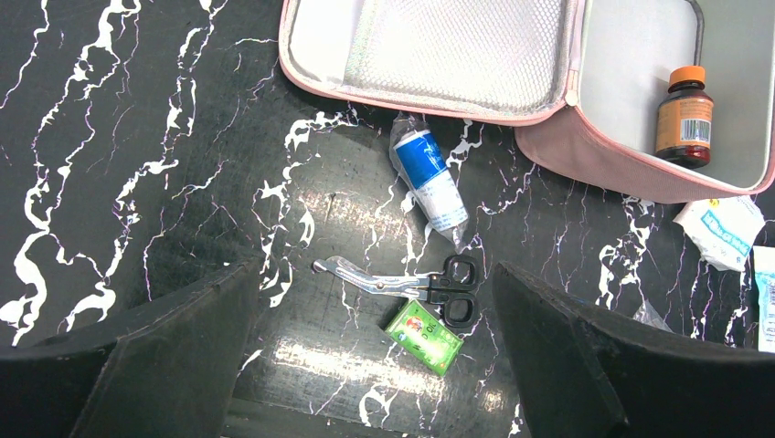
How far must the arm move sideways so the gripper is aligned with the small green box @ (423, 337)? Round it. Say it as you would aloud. Right: four centimetres
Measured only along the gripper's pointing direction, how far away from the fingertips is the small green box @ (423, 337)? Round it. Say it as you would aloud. Five centimetres
